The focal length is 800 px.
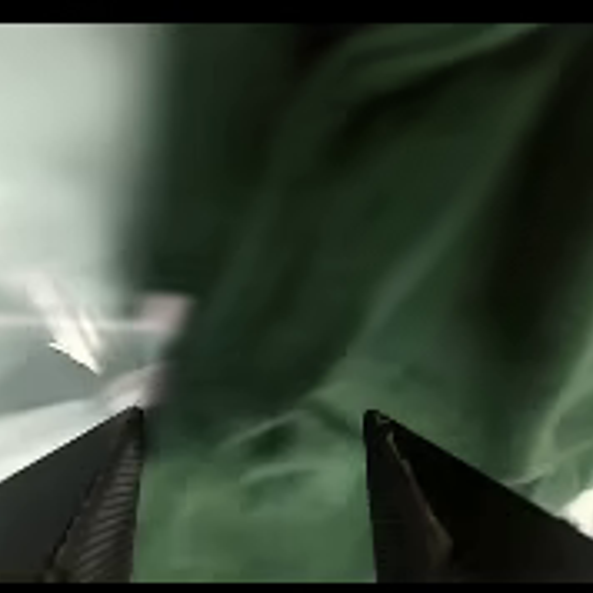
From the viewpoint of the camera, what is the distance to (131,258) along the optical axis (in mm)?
160

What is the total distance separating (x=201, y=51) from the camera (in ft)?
0.48

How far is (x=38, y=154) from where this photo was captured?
0.443 ft

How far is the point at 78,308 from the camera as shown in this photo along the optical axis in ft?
0.52

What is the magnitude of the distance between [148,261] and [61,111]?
0.04m

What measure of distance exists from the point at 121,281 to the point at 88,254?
11 millimetres

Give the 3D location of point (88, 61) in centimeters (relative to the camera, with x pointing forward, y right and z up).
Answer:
(13.3, -3.5, 3.9)

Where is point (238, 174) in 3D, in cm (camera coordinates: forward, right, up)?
(16.8, -1.2, 2.5)

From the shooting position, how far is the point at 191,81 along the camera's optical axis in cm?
14.8

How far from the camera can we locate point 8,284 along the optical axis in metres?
0.14

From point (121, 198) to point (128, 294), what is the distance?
2.3 cm

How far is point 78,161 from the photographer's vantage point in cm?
14.1

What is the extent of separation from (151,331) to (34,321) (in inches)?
1.15

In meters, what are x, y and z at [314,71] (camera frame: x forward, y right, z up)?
(0.166, 0.004, 0.046)

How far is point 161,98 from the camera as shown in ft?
0.48

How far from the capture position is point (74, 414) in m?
0.17

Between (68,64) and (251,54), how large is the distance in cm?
3.8
